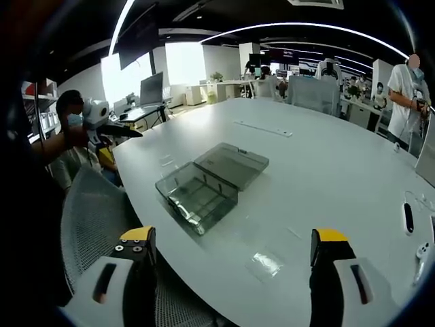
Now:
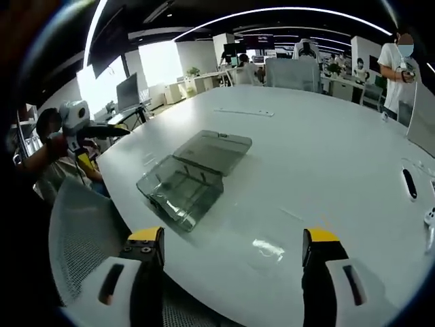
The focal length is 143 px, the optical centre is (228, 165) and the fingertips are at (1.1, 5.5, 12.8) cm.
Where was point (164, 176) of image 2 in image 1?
[182, 181]
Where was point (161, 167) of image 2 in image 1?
[180, 172]
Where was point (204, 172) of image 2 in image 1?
[221, 184]
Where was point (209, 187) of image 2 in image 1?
[226, 199]
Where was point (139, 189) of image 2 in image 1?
[158, 190]
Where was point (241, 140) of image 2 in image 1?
[259, 159]
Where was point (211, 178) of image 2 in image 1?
[228, 190]
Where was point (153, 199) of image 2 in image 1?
[172, 201]
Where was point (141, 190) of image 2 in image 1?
[159, 190]
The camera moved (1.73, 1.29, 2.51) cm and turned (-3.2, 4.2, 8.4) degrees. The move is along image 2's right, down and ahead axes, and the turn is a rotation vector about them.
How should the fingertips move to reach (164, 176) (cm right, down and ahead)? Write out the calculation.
Match in image 1: (182, 181)
Lens distortion: small
With the camera's turn undone = (182, 181) rotated by (3.2, -4.2, -8.4) degrees = (173, 181)
Parallax in x = 173 − 164 = 9 px, too small to triangulate
Depth by eye ≈ 32.8 cm
Right of the camera ≈ -15.8 cm
Down from the camera ≈ 2.7 cm
Offset = (right, down, depth) − fingertips = (-15.8, 2.7, 32.8) − (1.1, 5.5, 12.8) = (-16.9, -2.8, 20.0) cm
If I closed now, would that point be between the fingertips? no
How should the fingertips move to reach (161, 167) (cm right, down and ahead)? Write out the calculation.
Match in image 1: (180, 172)
Lens distortion: small
With the camera's turn undone = (180, 172) rotated by (3.2, -4.2, -8.4) degrees = (169, 172)
Parallax in x = 169 − 161 = 8 px, too small to triangulate
Depth by eye ≈ 31.5 cm
Right of the camera ≈ -16.1 cm
Down from the camera ≈ 0.5 cm
Offset = (right, down, depth) − fingertips = (-16.1, 0.5, 31.5) − (1.1, 5.5, 12.8) = (-17.2, -5.0, 18.7) cm
If I closed now, would that point be between the fingertips? no
